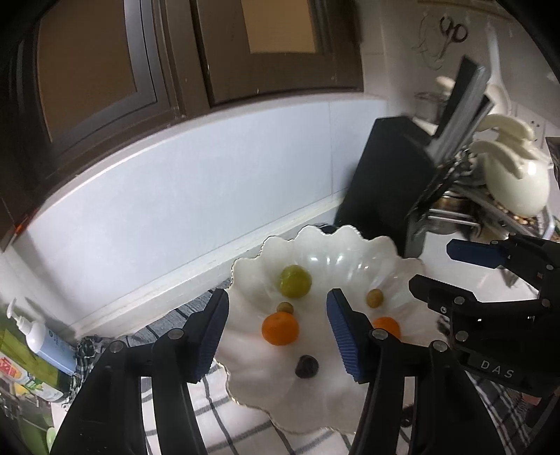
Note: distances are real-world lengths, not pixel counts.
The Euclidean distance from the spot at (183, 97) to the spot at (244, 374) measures 0.373m.
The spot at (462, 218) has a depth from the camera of 0.301m.
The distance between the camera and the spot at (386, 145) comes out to 0.231m.
